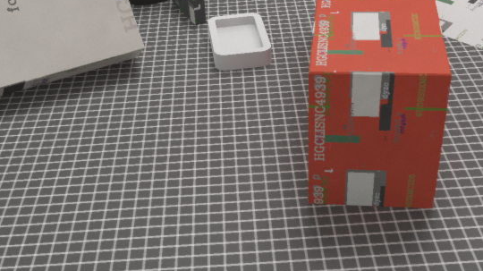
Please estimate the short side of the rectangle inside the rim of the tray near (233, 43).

Approximately 3.5 cm.

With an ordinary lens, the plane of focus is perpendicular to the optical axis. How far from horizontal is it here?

Approximately 56 deg.

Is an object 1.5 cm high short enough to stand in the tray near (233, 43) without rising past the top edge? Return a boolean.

False

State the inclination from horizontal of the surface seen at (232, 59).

Approximately 89 deg.

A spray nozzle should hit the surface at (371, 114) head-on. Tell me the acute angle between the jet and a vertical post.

Approximately 90 deg.

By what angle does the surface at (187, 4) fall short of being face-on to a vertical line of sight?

Approximately 90 deg.

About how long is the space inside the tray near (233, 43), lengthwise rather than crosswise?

Approximately 6.2 cm.

